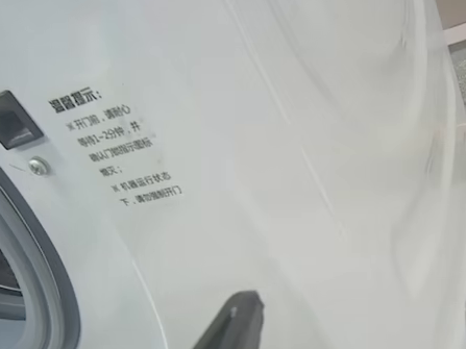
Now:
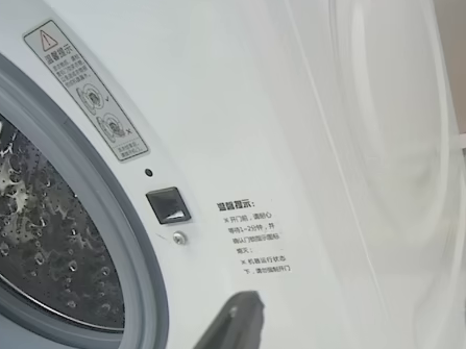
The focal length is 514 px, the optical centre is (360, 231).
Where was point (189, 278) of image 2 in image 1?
[73, 224]
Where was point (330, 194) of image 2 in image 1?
[226, 71]
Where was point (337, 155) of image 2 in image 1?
[233, 13]
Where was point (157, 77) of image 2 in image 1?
out of view
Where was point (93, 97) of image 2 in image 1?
out of view
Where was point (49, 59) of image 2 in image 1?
out of view
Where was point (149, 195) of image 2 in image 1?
out of view
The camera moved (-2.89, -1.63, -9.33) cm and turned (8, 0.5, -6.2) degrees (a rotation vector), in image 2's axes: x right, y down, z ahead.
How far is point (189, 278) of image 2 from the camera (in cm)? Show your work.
Match in image 1: (73, 224)
Lens distortion: small
Without the rotation = (73, 224) rotated by (-8, -0.5, 6.2) degrees = (65, 264)
Parallax in x = 65 - 189 = -124 px
Pixels from centre = 65 - 360 = -295 px
Depth = (focal length × move right - pixels from centre × move ahead) / parallax = (514 × (-2.89) - (-295) × (-9.33)) / (-124) = (-1485.46 - 2752.35) / (-124) = -4237.81 / (-124) = 34.2 cm
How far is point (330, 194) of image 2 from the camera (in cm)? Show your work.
Match in image 1: (226, 71)
Lens distortion: small
Without the rotation = (226, 71) rotated by (-8, -0.5, 6.2) degrees = (240, 133)
Parallax in x = 240 - 330 = -90 px
Pixels from centre = 240 - 360 = -120 px
Depth = (focal length × move right - pixels from centre × move ahead) / parallax = (514 × (-2.89) - (-120) × (-9.33)) / (-90) = (-1485.46 - 1119.6) / (-90) = -2605.06 / (-90) = 28.9 cm
